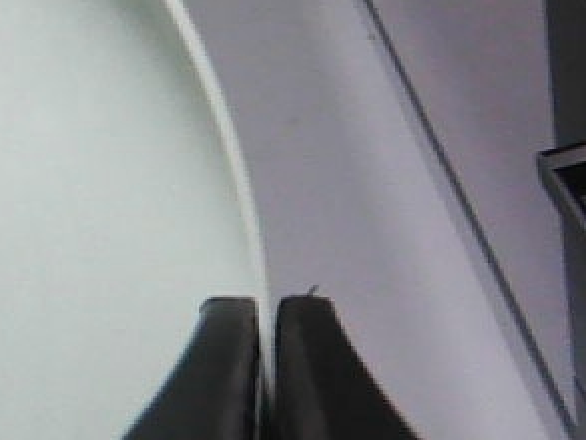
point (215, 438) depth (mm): 86
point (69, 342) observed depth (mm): 146
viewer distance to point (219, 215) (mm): 142
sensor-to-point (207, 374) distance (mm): 97
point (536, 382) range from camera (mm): 1285
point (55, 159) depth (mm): 147
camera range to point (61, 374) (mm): 146
